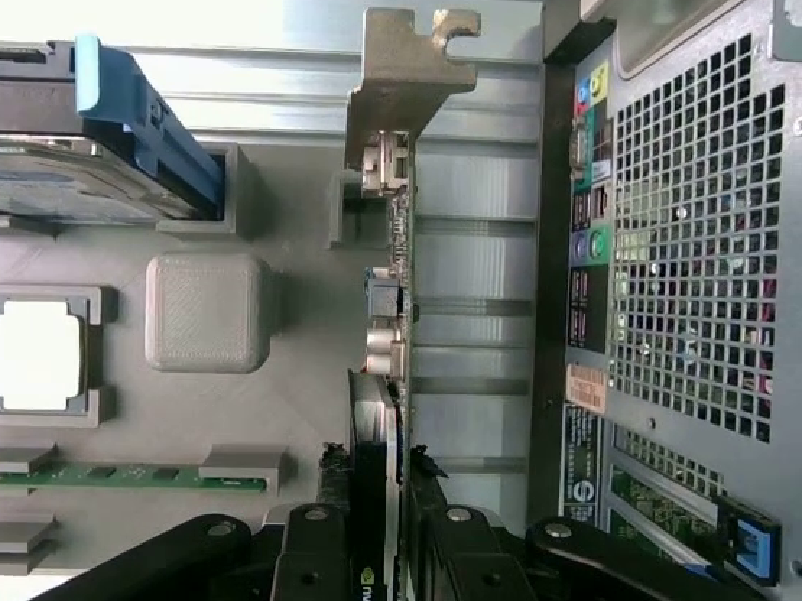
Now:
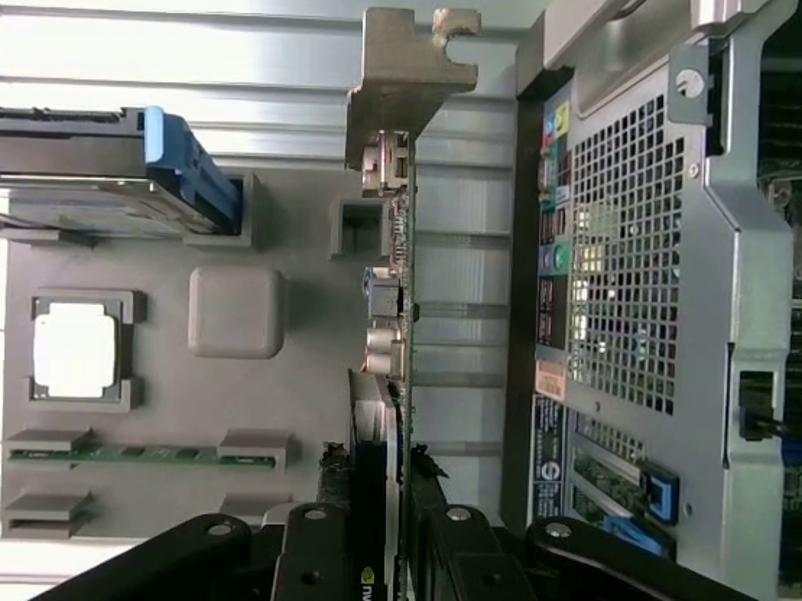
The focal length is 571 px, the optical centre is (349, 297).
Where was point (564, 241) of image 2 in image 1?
[603, 226]
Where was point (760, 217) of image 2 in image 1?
out of view
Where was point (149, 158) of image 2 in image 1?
[82, 105]
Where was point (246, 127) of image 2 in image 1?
[232, 98]
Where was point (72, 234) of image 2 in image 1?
[29, 221]
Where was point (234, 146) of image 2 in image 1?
[219, 120]
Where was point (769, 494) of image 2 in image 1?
out of view
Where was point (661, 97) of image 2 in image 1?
[746, 38]
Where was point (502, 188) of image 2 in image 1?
[525, 167]
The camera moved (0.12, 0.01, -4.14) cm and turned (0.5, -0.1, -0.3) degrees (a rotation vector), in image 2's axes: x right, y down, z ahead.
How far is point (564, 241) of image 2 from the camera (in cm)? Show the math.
Same point in image 1: (603, 226)
Lens distortion: small
With the camera's turn undone = (603, 226) rotated by (-0.5, 0.1, 0.3) degrees = (604, 232)
Shift in x = 604 - 564 = 40 px
Pixels from centre = 604 - 349 = 255 px
Depth = (focal length * move right - pixels from centre * move ahead) / shift = (571 * 0.12 - 255 * (-4.14)) / 40 = (68.52 - (-1055.7)) / 40 = 1124.22 / 40 = 28.1 cm
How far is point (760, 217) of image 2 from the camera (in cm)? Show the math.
Same point in image 1: out of view, so can't triangulate
Estimated depth ~ 16.2 cm
